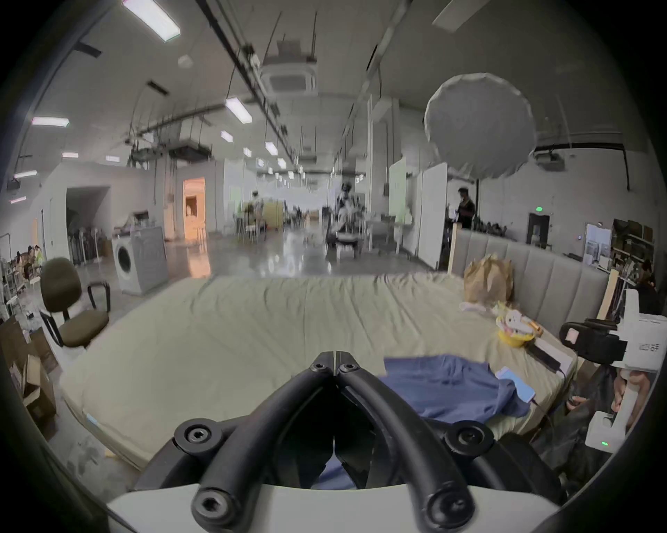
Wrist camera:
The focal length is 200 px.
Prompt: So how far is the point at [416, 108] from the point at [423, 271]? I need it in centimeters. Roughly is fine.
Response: 616 centimeters

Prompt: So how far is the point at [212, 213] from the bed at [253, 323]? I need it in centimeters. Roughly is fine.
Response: 700 centimeters

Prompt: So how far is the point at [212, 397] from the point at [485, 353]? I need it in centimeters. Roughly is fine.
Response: 83 centimeters

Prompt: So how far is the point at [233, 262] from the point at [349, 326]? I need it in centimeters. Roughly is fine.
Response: 337 centimeters

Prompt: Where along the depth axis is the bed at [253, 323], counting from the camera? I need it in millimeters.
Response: 690 millimeters

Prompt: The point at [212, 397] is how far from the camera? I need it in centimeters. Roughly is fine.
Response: 35 centimeters

